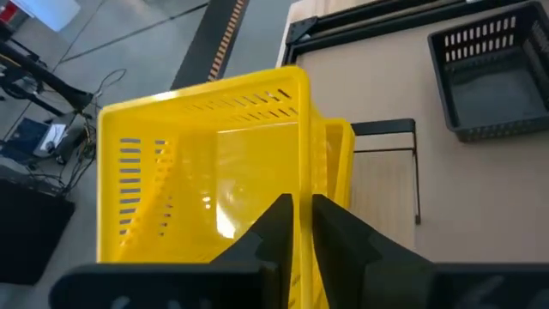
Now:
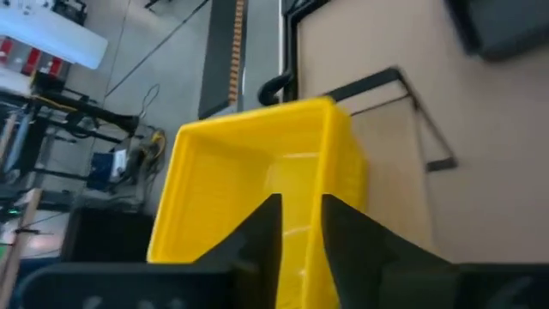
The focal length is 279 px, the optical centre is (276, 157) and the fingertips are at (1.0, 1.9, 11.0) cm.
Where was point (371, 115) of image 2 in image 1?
[372, 157]
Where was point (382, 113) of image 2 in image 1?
[383, 158]
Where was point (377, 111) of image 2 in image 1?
[378, 154]
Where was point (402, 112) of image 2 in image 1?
[402, 162]
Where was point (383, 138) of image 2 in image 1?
[380, 182]
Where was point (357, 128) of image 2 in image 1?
[356, 164]
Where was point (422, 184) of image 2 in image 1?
[411, 232]
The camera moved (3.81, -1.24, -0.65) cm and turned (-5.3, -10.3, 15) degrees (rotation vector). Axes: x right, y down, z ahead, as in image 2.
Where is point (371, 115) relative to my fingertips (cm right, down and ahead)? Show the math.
Same point in image 1: (372, 157)
Lens distortion: small
With the camera's turn undone = (372, 157) rotated by (5.3, 10.3, -15) degrees = (426, 96)
Disparity in x = 426 − 371 = 55 px
Pixels from centre = 426 − 276 = 150 px
Depth = (focal length × move right − pixels from centre × move ahead) ÷ disparity = (279 × 3.81 − 150 × (-0.65)) ÷ 55 = (1062.99 − (-97.5)) ÷ 55 = 1160.49 ÷ 55 = 21.1 cm
Right of the camera = (x − centre x) × depth ÷ focal length = (371 − 276) × 21.1 ÷ 279 = 7.2 cm
Down from the camera = (y − centre y) × depth ÷ focal length = (115 − 157) × 21.1 ÷ 279 = -3.2 cm
From the fingertips = (right, down, depth) − fingertips = (7.2, -3.2, 21.1) − (1.0, 1.9, 11.0) = (6.2, -5.1, 10.1) cm
If I closed now, would that point be between the fingertips? no
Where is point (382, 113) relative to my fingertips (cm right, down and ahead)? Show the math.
Same point in image 1: (383, 158)
Lens distortion: small
With the camera's turn undone = (383, 158) rotated by (5.3, 10.3, -15) degrees = (439, 94)
Disparity in x = 439 − 382 = 57 px
Pixels from centre = 439 − 276 = 163 px
Depth = (focal length × move right − pixels from centre × move ahead) ÷ disparity = (279 × 3.81 − 163 × (-0.65)) ÷ 57 = (1062.99 − (-105.95)) ÷ 57 = 1168.94 ÷ 57 = 20.5 cm
Right of the camera = (x − centre x) × depth ÷ focal length = (382 − 276) × 20.5 ÷ 279 = 7.8 cm
Down from the camera = (y − centre y) × depth ÷ focal length = (113 − 157) × 20.5 ÷ 279 = -3.2 cm
From the fingertips = (right, down, depth) − fingertips = (7.8, -3.2, 20.5) − (1.0, 1.9, 11.0) = (6.8, -5.1, 9.5) cm
If I closed now, would that point be between the fingertips? no
